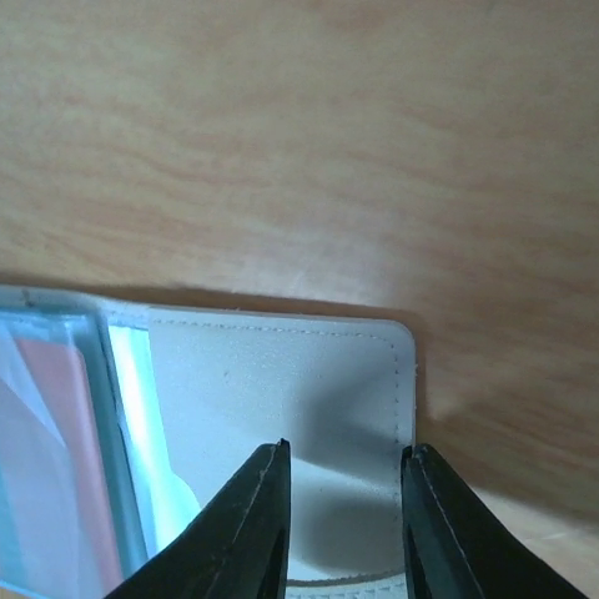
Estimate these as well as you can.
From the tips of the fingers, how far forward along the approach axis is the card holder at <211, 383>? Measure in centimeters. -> 1.5 cm forward.
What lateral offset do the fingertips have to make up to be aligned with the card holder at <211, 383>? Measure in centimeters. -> Roughly 2.9 cm to the left for the card holder at <211, 383>.
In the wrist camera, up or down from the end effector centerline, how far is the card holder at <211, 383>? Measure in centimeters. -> I'd say 0.9 cm up.
